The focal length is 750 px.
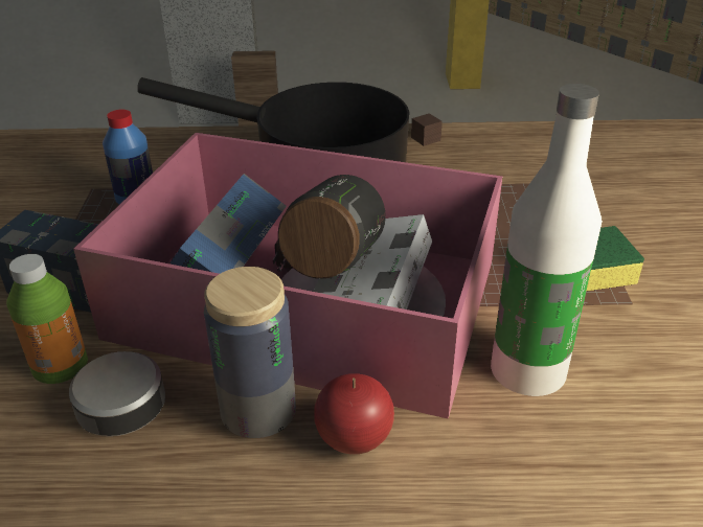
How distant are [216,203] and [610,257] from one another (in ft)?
1.620

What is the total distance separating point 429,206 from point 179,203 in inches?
11.92

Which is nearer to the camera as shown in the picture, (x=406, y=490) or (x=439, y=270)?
(x=406, y=490)

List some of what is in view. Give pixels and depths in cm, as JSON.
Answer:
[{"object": "bottle", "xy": [126, 155], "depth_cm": 97.4}, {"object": "jar", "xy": [331, 226], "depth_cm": 70.2}]

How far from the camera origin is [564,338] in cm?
69.5

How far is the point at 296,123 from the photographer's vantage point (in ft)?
3.544

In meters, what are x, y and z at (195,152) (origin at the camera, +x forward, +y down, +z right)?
(0.930, -0.138, -0.194)

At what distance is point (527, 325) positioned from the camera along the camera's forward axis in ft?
2.254

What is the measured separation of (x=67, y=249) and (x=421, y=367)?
40.4cm

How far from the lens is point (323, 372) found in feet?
2.386

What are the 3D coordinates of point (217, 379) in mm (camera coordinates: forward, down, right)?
(664, 102, -119)

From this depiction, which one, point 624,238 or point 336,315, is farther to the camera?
point 624,238

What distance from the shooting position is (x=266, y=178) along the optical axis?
0.934m

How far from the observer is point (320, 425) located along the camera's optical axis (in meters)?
0.656

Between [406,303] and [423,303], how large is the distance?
6.5cm

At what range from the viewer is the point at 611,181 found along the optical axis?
3.490 feet

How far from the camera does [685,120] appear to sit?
1.216 m

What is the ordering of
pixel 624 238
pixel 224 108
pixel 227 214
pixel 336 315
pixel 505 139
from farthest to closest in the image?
pixel 505 139 > pixel 224 108 > pixel 624 238 > pixel 227 214 > pixel 336 315
